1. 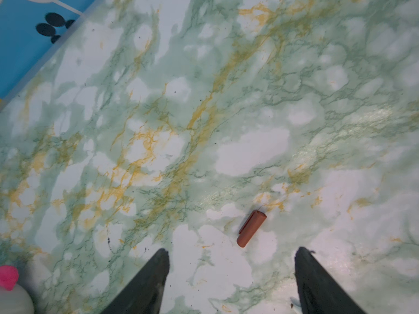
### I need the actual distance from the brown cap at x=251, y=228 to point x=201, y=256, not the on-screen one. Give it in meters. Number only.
0.075

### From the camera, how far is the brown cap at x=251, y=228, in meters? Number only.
0.186

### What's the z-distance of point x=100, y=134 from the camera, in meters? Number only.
0.262

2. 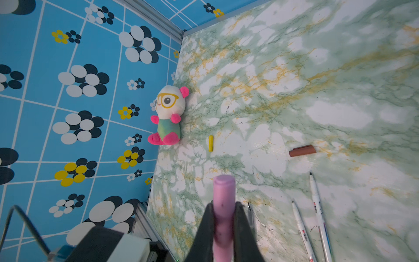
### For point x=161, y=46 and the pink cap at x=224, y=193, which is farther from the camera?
point x=161, y=46

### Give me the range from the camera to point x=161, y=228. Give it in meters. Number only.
0.512

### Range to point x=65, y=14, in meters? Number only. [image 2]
0.413

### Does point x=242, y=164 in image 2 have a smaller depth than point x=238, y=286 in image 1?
No

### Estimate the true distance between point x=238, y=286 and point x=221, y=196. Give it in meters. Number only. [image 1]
0.097

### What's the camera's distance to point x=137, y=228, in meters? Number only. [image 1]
0.252

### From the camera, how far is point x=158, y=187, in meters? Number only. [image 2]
0.560

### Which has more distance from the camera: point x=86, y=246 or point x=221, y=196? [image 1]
point x=86, y=246

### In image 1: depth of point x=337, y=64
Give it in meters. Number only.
0.154

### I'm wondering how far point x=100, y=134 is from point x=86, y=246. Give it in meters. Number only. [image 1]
0.155

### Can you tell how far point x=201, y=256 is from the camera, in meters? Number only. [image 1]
0.221

